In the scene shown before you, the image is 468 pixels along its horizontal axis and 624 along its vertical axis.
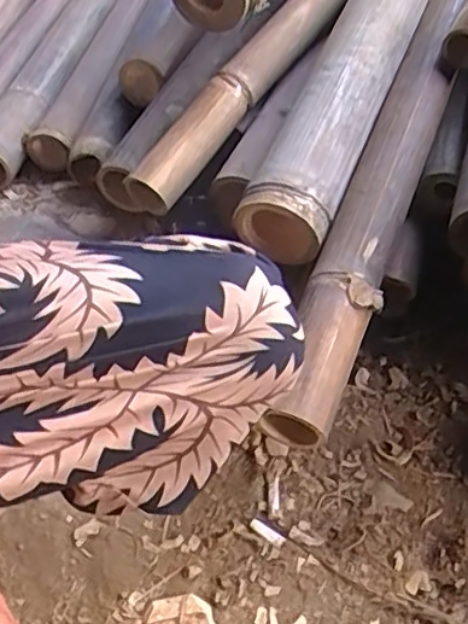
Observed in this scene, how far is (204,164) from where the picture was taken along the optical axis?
726mm

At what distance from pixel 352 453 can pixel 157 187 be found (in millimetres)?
313

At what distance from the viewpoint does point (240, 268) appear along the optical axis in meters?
0.422

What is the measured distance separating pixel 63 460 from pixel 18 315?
82 millimetres

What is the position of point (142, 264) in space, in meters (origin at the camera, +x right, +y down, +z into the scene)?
(-0.053, -0.027, 0.404)

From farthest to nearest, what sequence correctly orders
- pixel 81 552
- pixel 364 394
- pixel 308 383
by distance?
pixel 364 394 > pixel 81 552 > pixel 308 383

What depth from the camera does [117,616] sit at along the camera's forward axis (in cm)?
53.6

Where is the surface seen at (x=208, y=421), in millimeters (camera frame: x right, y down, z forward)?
(-15, 65, 413)

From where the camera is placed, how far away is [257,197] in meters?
0.604

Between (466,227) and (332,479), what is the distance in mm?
246

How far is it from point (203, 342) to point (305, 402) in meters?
0.140

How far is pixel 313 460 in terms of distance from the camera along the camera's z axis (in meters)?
0.617

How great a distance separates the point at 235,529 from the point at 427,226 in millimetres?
346

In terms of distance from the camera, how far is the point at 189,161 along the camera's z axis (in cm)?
70.2

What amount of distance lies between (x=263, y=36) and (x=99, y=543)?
1.809ft

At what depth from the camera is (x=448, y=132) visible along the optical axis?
2.331 ft

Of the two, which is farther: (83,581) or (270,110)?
(270,110)

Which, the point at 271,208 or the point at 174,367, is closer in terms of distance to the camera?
the point at 174,367

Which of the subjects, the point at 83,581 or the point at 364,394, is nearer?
the point at 83,581

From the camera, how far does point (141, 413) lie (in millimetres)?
393

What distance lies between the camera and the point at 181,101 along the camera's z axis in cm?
79.1

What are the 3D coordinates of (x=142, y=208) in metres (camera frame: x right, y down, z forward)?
(-0.095, -0.108, 0.728)

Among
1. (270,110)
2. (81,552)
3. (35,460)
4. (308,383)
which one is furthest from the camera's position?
(270,110)
